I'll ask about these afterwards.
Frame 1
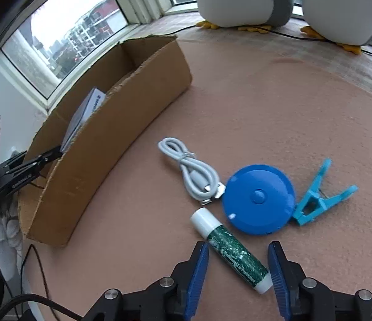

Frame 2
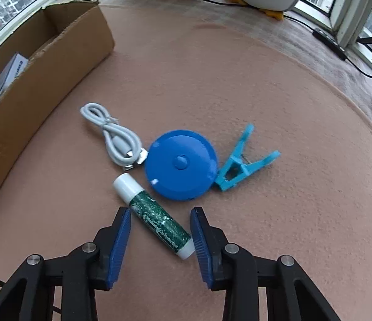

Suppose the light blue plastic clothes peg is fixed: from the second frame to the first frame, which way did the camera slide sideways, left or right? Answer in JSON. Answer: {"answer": "left"}
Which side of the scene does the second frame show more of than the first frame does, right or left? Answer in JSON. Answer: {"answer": "right"}
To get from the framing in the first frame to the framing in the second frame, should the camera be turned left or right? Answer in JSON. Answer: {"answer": "right"}
